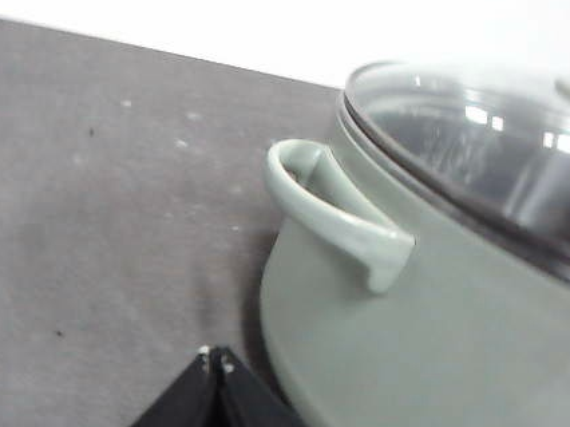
If a tracker's offset is estimated x minus true x (rightward positive), and it put the estimate on the lid when the truth was the pot handle, is the offset negative or positive?
a: positive
b: negative
a: positive
Would a stick that only spans the distance from the camera to the lid be long enough to touch the pot handle from the camera?
a: no
b: yes
b: yes
Suppose this photo were printed on window glass so it reads correctly from indoors. Seen from outdoors, is the lid to the left or right of the pot handle?
a: right
b: left
b: left
If the camera's view of one object were obstructed by the other after lining them up, which would be getting obstructed, the pot handle or the lid?
a: the pot handle
b: the lid
b: the lid
